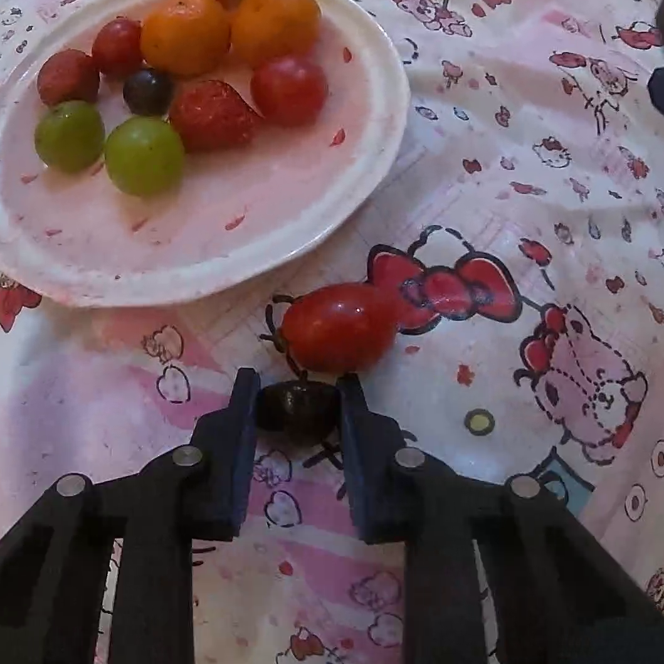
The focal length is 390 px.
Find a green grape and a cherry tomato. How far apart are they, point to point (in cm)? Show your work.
Green grape: at (145, 154), depth ≈ 12.6 cm
Cherry tomato: at (337, 329), depth ≈ 11.0 cm
Gap across the image ≈ 8.9 cm
Depth gap = 12.6 - 11.0 = 1.6 cm
Total distance = √(gap across the image² + depth gap²) = √(8.9² + 1.6²) = 9.0 cm
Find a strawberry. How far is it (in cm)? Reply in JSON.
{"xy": [211, 117], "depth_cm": 13.4}
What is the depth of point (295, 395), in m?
0.109
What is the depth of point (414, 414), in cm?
11.3
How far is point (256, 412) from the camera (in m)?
0.110
